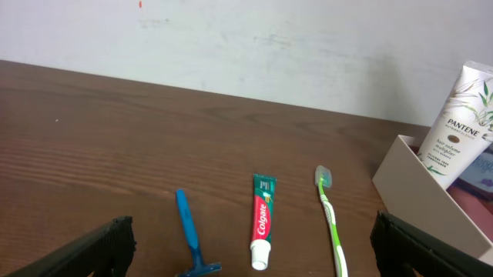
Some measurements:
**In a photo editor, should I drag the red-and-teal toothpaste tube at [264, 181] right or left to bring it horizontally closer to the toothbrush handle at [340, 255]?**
right

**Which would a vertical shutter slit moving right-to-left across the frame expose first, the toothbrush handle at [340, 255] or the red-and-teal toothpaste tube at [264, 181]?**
the toothbrush handle

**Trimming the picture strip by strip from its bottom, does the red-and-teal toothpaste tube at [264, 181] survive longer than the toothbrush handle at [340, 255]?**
yes

